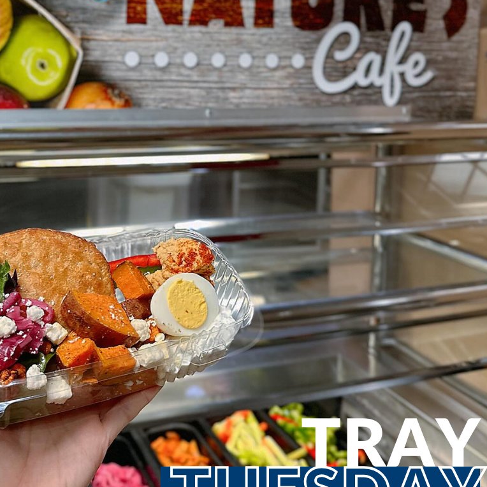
What length does the roasted sweet potato cube at (97, 319) have? Answer in mm. Answer in a sentence. It measures roughly 46 mm.
Looking at this photo, what's the depth of the roasted sweet potato cube at (97, 319)? Answer in mm. Tell me briefly. About 619 mm from the camera.
